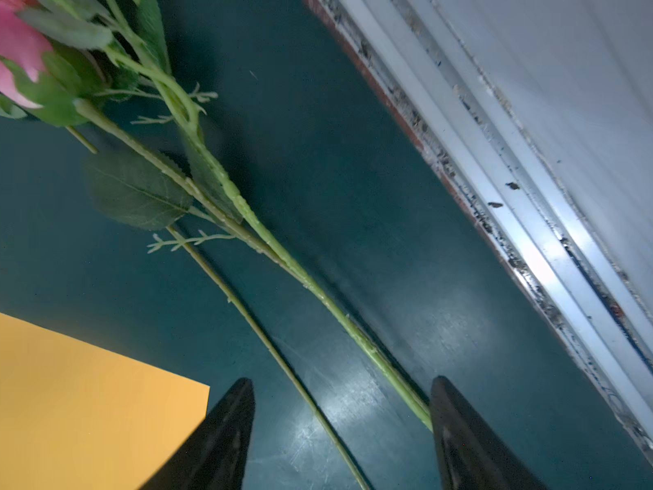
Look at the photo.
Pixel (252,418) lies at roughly ten centimetres from the camera.
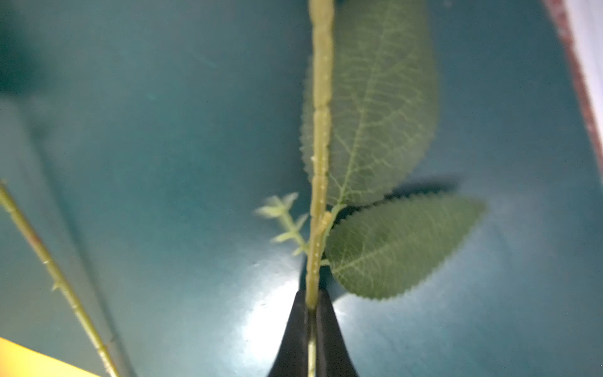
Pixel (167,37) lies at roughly eight centimetres from the camera.
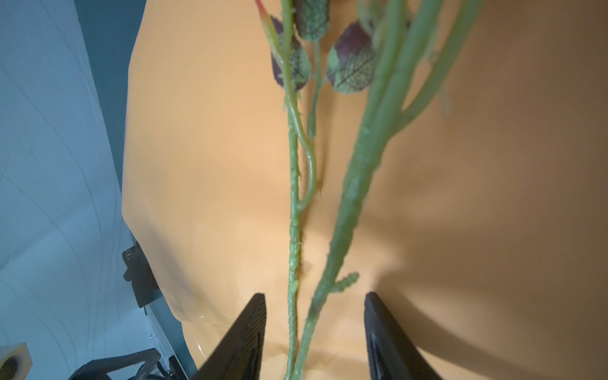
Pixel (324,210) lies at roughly eleven centimetres from the camera.
